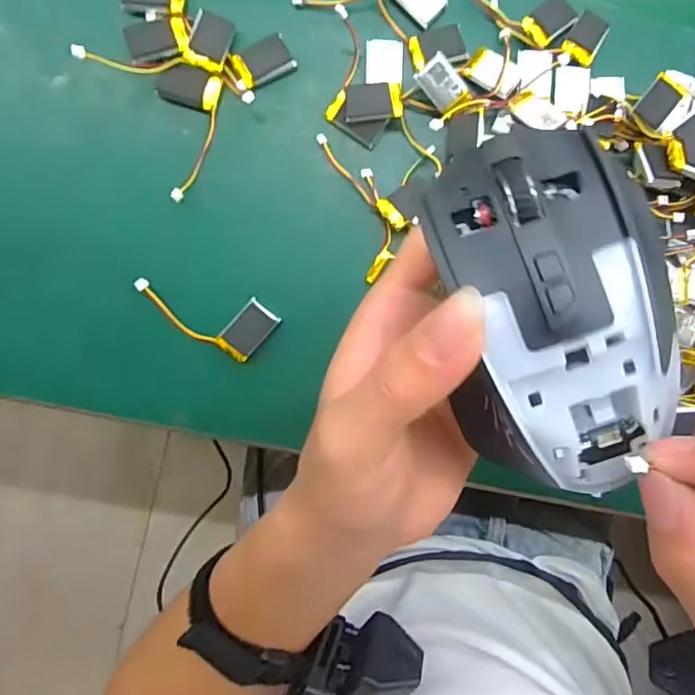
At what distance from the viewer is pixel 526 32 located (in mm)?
294

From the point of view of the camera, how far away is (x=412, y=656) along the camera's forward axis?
0.27m

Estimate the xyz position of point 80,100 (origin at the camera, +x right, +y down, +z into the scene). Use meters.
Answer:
(-0.142, -0.139, 0.329)

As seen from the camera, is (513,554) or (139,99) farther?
(513,554)

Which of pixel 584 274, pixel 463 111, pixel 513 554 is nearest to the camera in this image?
pixel 584 274

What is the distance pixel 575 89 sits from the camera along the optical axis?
0.974ft

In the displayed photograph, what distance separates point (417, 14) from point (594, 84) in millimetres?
113

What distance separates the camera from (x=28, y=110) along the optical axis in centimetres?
33.0

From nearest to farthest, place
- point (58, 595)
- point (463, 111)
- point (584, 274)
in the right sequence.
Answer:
point (584, 274)
point (463, 111)
point (58, 595)

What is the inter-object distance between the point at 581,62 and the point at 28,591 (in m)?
1.26

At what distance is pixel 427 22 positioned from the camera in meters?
0.30

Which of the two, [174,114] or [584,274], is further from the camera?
[174,114]

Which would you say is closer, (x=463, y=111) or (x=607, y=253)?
(x=607, y=253)

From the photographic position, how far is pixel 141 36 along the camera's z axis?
319 millimetres

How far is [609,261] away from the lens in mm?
142

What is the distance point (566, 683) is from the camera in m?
0.33

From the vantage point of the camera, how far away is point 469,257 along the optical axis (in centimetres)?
15.4

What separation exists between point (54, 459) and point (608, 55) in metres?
1.14

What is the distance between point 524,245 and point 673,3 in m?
0.32

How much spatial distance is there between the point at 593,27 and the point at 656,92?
2.19 inches

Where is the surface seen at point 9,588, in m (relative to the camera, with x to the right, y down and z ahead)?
(-0.585, 0.423, 1.184)

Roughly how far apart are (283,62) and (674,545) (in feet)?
0.98

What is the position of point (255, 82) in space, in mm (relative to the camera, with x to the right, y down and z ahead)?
(-49, -150, 315)
